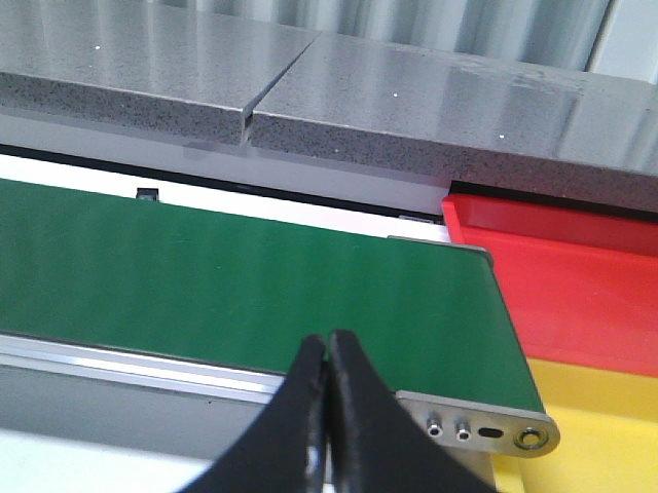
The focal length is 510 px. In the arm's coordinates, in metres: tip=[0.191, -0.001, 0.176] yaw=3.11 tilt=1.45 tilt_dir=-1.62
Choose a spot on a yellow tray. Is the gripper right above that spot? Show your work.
Yellow tray: pixel (606, 437)
Spot straight below the gripper: below the image
Offset right in the image: about 0.188 m
Offset up in the image: about 0.140 m
Image right, in the arm's axes = (cos(yaw), sin(yaw)) = (cos(3.11), sin(3.11)) = (-1.000, 0.032)
Image up, in the arm's axes = (-sin(yaw), cos(yaw)) = (-0.032, -1.000)
Move = offset right * image right + offset up * image up = 0.188 * (-1.000, 0.032) + 0.140 * (-0.032, -1.000) = (-0.192, -0.134) m
New position = tip + move = (0.191, -0.001) + (-0.192, -0.134) = (-0.001, -0.135) m
Distance to move = sqrt((-0.192)^2 + (-0.134)^2) = 0.234 m
Lined up (within 0.02 m)? 0.234 >= 0.02, so no
